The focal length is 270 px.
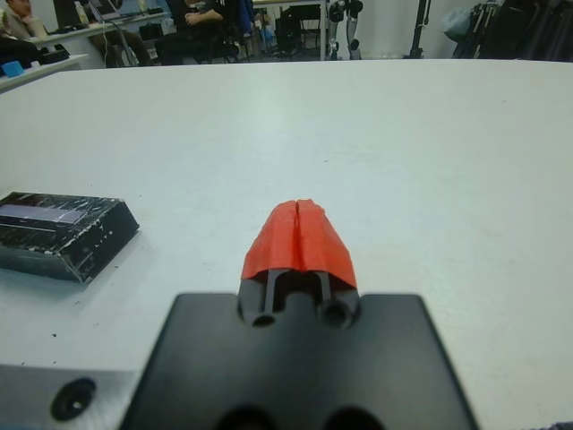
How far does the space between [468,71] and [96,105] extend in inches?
27.29

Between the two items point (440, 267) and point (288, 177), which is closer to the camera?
point (440, 267)

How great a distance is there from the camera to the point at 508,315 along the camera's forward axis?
0.422ft

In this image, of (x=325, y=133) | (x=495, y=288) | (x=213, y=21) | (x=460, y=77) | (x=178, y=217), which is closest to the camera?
(x=495, y=288)

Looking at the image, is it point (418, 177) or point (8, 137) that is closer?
point (418, 177)

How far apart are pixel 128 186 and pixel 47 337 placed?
0.491ft

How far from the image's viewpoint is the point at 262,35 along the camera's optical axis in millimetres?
2712

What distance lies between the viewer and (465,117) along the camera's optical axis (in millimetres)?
334

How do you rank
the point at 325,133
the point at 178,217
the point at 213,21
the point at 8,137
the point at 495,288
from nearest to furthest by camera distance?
the point at 495,288 → the point at 178,217 → the point at 325,133 → the point at 8,137 → the point at 213,21

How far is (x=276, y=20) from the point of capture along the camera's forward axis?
8.645ft

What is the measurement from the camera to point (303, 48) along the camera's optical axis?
9.249ft

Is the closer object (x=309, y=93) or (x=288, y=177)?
(x=288, y=177)

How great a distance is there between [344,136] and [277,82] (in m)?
0.28

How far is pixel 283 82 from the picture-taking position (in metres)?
0.51

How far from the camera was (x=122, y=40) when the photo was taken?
83.94 inches

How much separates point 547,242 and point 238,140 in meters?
0.30

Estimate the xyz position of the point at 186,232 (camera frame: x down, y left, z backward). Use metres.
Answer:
(0.000, 0.078, -0.191)

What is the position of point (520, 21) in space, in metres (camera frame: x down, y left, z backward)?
(-0.940, -1.009, -1.144)

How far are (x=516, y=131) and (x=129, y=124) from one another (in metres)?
0.50

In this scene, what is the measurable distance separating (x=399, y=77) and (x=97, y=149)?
0.50 meters

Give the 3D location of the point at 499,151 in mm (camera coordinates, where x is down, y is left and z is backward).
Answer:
(-79, -201, -261)

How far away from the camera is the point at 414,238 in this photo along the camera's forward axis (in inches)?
6.81

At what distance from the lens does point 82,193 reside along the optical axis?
0.793 ft
